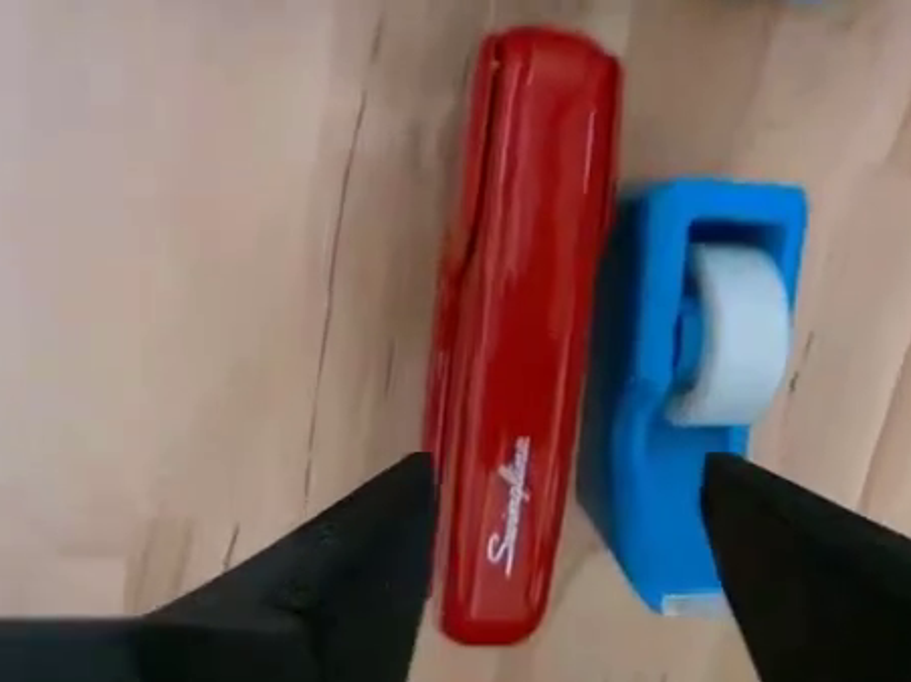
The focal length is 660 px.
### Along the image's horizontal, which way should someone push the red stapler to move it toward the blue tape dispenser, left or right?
right

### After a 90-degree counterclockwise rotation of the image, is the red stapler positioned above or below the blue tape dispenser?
below

